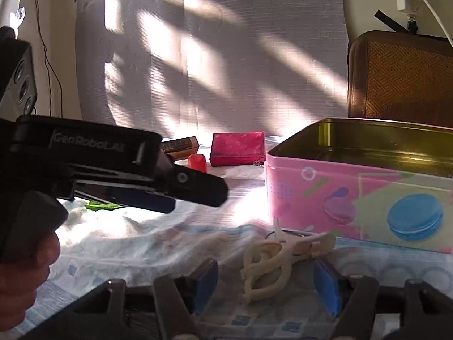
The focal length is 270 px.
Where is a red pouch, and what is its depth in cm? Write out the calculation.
Position in the image: (231, 148)
Endpoints: (210, 150), (265, 148)
Span in pixels = sqrt((265 - 210)**2 + (150 - 148)**2) = 55 px
Actual span ~ 9.3 cm
Distance from the camera = focal length * actual span / span in pixels = 270 * 9.3 / 55 = 45.7 cm
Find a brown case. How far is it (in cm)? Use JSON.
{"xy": [402, 76], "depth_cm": 41.8}
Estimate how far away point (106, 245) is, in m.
0.23
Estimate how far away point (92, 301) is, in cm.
6.7
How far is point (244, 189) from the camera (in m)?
0.34
